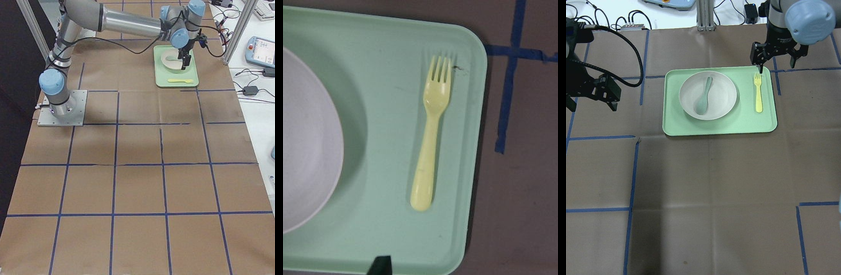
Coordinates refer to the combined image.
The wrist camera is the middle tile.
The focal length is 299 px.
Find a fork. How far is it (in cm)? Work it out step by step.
Position in the image: (430, 148)
Opposite edges: (419, 211), (442, 55)
Size in pixels = sqrt((442 - 419)^2 + (211 - 55)^2) = 158 px
True size: about 16.2 cm
Distance = focal length * true size / size in pixels = 299 * 16.2 / 158 = 30.7 cm
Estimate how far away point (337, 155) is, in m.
0.306
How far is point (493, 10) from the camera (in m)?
0.291
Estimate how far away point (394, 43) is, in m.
0.289
